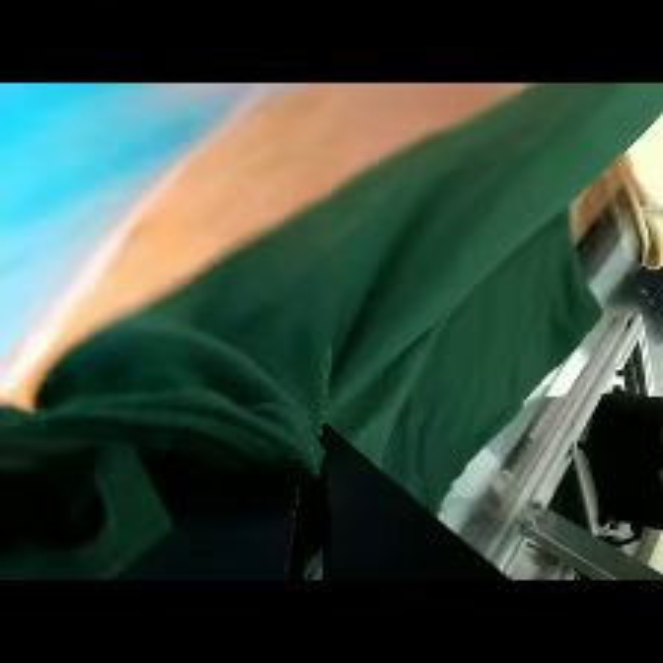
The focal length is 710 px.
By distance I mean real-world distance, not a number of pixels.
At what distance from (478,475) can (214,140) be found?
38.0 cm

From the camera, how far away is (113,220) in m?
0.36

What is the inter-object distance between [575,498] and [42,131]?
62.4cm

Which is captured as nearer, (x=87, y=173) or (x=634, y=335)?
(x=87, y=173)

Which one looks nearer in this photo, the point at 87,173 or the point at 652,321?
the point at 87,173

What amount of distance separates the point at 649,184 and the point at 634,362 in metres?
0.22

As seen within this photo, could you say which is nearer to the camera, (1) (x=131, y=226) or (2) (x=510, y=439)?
(1) (x=131, y=226)

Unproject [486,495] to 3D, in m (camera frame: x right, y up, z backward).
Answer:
(0.158, -0.136, -0.631)

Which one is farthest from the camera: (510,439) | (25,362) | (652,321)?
(652,321)

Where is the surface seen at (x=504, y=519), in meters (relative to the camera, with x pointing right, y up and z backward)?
(0.177, -0.160, -0.643)

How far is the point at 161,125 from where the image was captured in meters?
0.38

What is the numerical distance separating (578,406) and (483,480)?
19.8 cm

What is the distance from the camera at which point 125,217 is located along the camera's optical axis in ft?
1.19

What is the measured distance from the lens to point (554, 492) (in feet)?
2.30

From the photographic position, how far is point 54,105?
13.12 inches

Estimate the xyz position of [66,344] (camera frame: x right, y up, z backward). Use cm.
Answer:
(-11.7, -0.1, -34.3)

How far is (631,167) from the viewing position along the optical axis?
0.84m

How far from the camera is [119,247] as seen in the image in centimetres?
36.2

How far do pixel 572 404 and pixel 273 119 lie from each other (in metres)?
0.49

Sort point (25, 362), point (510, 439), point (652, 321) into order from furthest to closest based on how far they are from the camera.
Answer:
1. point (652, 321)
2. point (510, 439)
3. point (25, 362)

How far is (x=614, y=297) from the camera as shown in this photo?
2.761 ft

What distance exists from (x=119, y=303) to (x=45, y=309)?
39 mm

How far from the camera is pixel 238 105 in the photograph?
16.20 inches
